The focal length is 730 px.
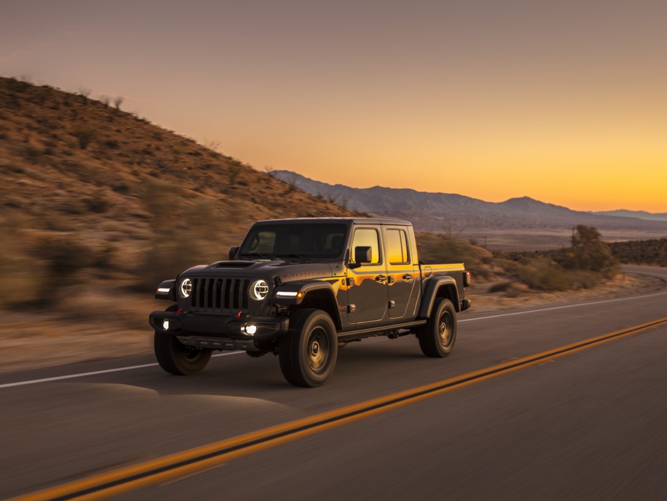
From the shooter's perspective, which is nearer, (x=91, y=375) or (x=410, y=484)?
(x=410, y=484)

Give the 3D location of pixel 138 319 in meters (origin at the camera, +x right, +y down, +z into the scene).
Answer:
(-3.67, 1.29, 13.60)

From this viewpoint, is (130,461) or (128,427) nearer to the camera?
(130,461)

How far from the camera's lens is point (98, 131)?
4617 cm

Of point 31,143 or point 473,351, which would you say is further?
point 31,143

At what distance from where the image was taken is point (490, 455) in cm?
555

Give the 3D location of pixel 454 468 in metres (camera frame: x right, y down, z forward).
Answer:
(0.84, 1.52, 5.19)

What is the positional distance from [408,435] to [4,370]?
5.35 m

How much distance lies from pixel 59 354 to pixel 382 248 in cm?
481

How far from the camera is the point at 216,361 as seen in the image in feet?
32.1

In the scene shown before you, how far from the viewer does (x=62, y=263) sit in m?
16.3

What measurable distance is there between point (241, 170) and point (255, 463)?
45.6 metres

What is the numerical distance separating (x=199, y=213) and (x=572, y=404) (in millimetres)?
13803

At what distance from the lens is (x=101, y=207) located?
2603cm

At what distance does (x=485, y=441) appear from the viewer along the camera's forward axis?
5917 millimetres

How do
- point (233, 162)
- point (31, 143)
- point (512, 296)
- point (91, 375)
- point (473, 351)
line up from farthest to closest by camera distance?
point (233, 162), point (31, 143), point (512, 296), point (473, 351), point (91, 375)

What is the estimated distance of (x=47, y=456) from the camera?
5104 millimetres

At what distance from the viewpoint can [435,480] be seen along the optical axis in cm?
490

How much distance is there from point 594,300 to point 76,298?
693 inches

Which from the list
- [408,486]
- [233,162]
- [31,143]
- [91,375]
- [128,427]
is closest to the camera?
[408,486]

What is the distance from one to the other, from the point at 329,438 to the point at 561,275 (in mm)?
27145

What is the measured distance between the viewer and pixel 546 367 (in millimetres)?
9820

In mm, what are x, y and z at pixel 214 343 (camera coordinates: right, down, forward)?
(-1281, 997, 7847)
